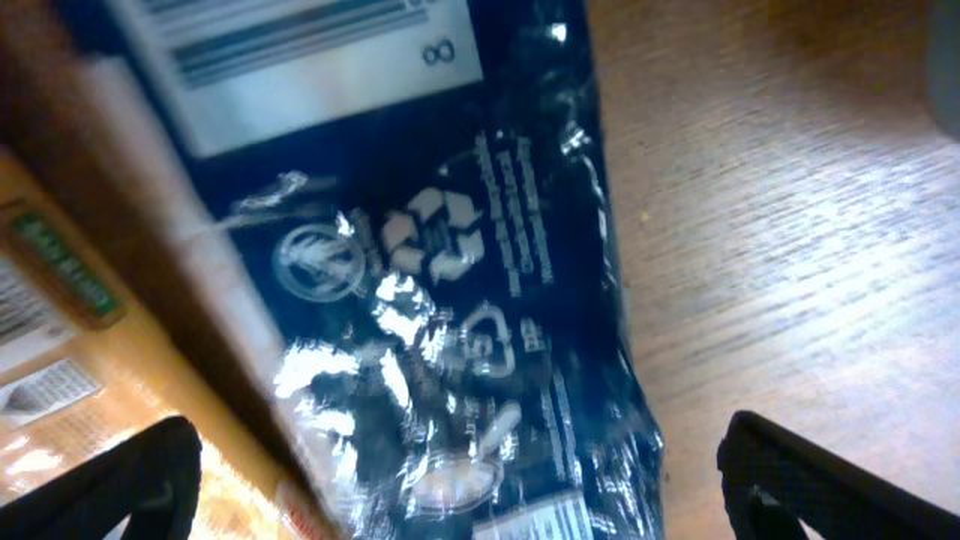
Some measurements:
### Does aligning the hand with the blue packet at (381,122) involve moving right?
No

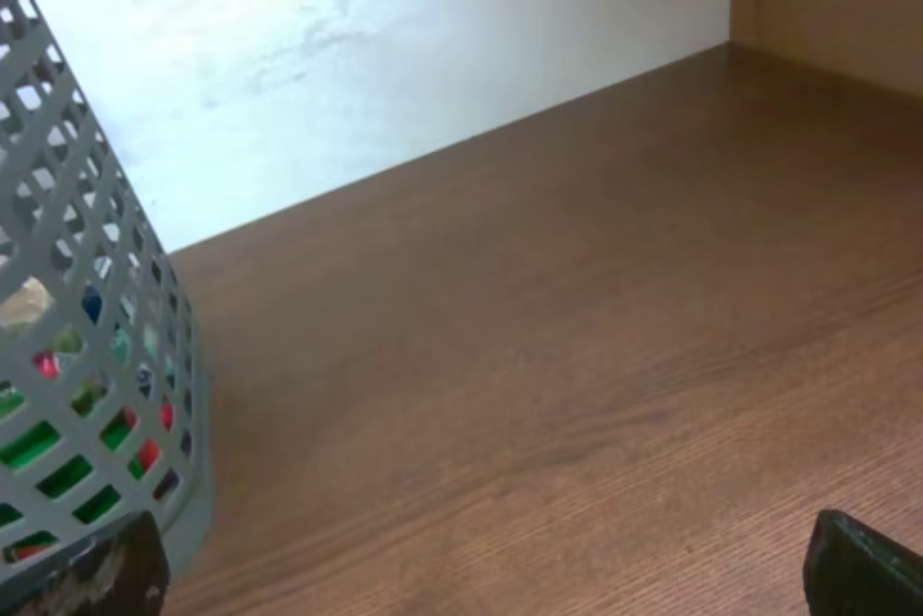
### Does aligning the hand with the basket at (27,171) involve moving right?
No

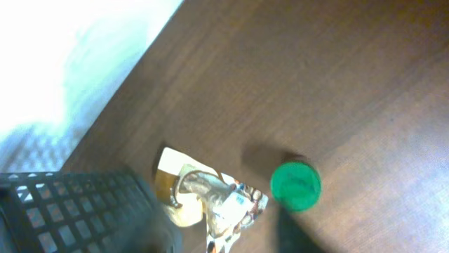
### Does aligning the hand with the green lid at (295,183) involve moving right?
Yes

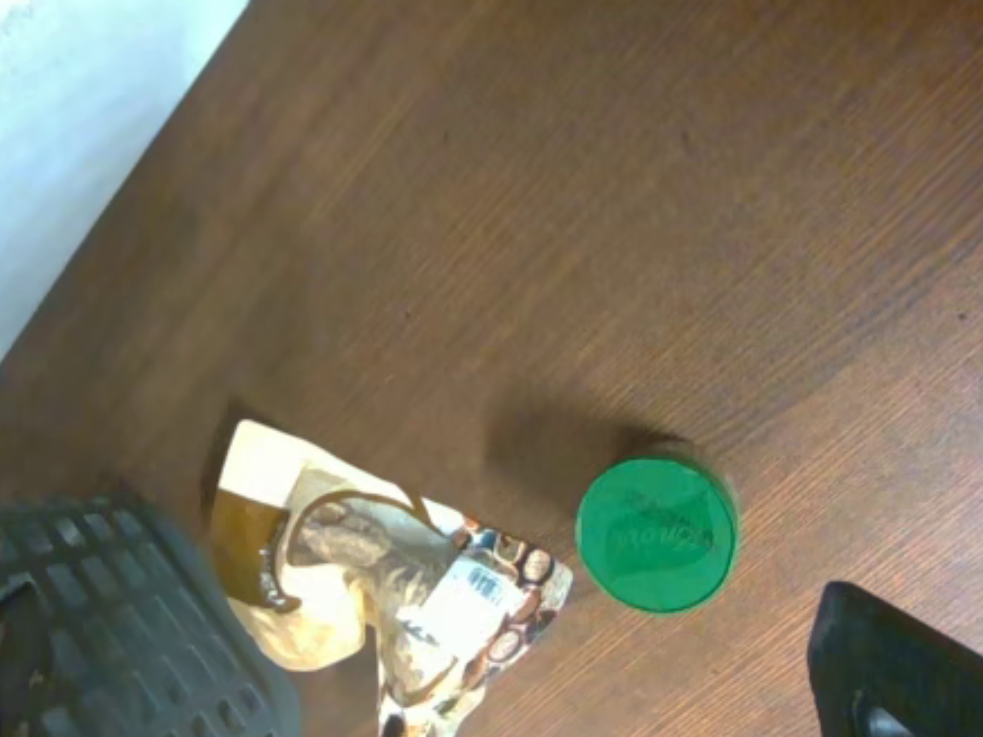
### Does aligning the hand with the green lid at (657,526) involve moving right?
Yes

